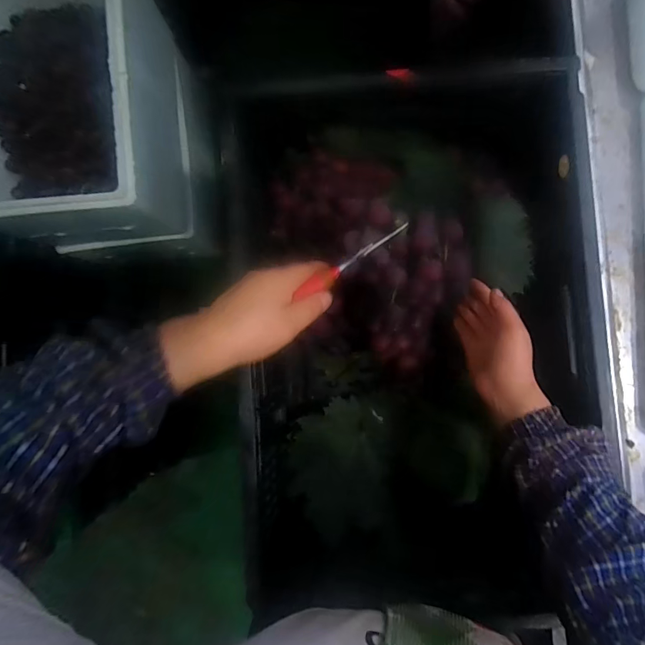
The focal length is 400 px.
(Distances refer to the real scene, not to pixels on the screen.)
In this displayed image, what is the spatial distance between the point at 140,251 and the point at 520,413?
1014mm

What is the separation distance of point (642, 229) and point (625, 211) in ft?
0.09

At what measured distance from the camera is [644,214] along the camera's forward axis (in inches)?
15.78

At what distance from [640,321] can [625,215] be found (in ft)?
0.39

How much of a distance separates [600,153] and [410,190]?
218 mm

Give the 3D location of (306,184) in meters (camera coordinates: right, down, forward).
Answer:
(-0.016, -0.184, 0.534)

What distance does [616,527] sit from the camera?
0.30 m

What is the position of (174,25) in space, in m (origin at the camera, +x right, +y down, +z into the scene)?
(-0.373, -0.774, 1.077)

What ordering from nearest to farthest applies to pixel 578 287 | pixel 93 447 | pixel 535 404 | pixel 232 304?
pixel 93 447
pixel 232 304
pixel 535 404
pixel 578 287

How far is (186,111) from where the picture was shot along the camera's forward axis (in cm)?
110.6

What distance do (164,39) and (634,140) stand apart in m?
1.01

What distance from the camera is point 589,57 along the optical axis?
16.43 inches

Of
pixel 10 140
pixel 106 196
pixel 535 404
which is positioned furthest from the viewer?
pixel 10 140

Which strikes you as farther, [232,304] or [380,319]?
[380,319]

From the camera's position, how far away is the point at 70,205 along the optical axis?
2.732 feet

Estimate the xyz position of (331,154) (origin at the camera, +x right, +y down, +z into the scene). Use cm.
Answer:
(1.7, -22.2, 52.7)

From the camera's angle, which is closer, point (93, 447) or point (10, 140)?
point (93, 447)

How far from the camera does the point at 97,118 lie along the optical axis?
0.90 metres

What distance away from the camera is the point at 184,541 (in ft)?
4.39

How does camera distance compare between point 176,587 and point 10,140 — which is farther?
point 176,587

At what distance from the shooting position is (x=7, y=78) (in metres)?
0.93

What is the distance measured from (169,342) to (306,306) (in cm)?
11.3

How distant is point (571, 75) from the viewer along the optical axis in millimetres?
403
